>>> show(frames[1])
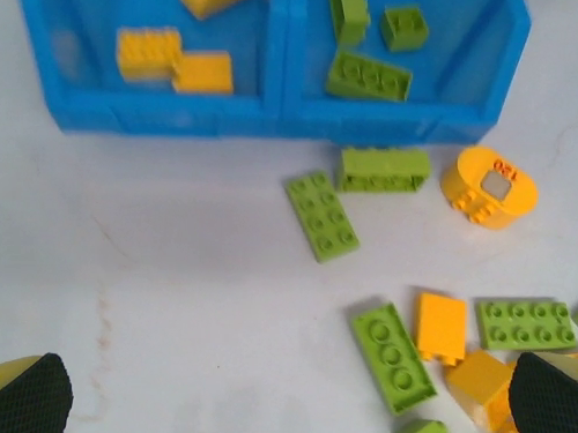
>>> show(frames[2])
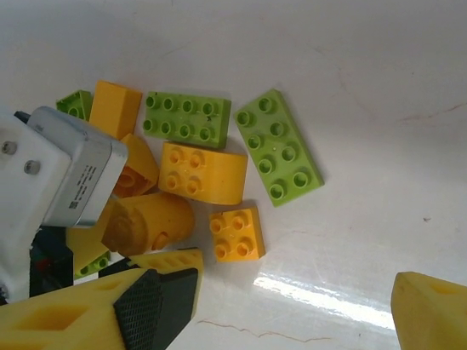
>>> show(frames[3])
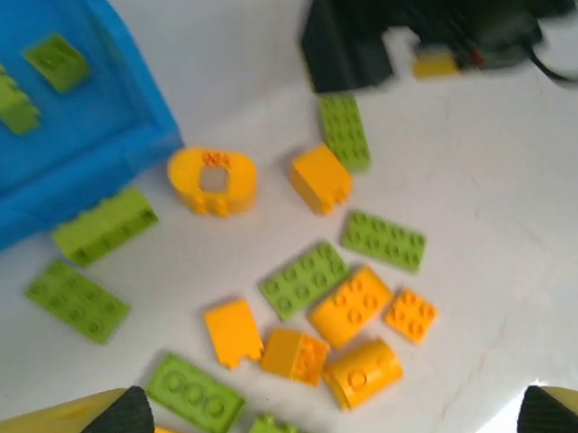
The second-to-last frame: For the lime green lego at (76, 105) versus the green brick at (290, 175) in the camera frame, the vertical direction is up.
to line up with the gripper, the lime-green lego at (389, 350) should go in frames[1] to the left.
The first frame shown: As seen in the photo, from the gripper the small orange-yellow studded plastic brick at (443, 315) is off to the right.
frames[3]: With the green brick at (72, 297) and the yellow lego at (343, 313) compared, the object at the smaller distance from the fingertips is the yellow lego.
